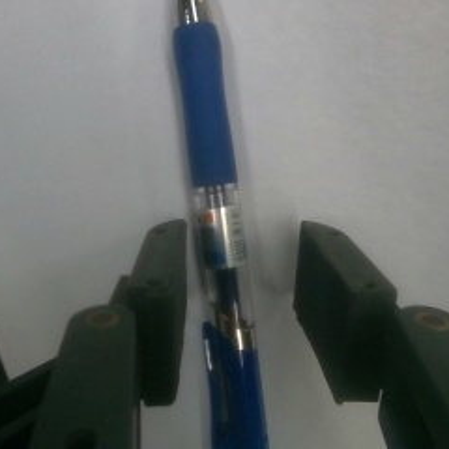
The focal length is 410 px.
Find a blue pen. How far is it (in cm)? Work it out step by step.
Location: (229, 332)
Edges: (196, 226), (241, 222)
Size in the image = sqrt((241 - 196)^2 + (226 - 222)^2) = 45 px
True size ≈ 1.2 cm
Depth = focal length * true size / size in the image = 410 * 1.2 / 45 = 10.9 cm
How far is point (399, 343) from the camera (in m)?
0.065
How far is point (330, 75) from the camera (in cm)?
10.7
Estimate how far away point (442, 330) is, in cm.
6.4
